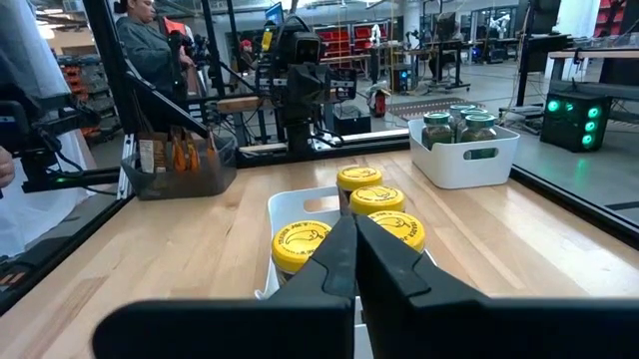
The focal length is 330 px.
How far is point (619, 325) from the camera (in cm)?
3.5
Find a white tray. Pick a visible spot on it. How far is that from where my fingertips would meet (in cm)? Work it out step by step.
Where the fingertips would meet: at (351, 234), depth ≈ 10.9 cm
White tray: at (455, 173), depth ≈ 53.5 cm
Forward = object depth - fingertip depth = 53.5 - 10.9 = 42.6 cm
Right of the fingertips ≈ 21.3 cm
Down from the fingertips ≈ -2.9 cm
Straight-line distance = sqrt(forward^2 + right^2 + down^2) = sqrt(42.6^2 + 21.3^2 + (-2.9)^2) = 47.7 cm
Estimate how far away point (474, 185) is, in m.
0.546
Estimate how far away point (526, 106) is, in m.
4.339
